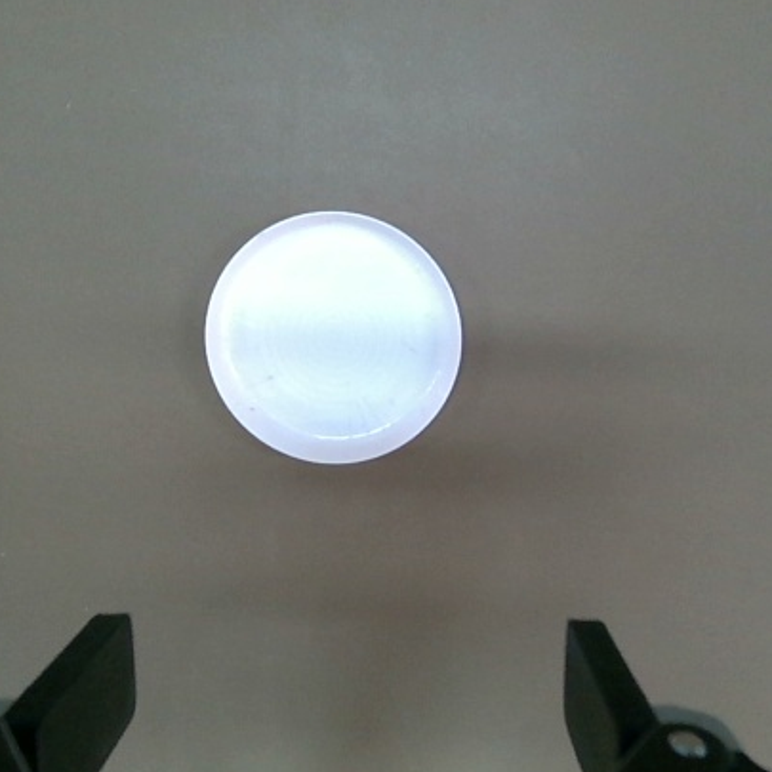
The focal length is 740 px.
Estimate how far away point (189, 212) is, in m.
0.530
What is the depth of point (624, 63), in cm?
51.1
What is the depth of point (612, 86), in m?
0.513
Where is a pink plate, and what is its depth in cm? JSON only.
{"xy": [334, 338], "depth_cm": 54.5}
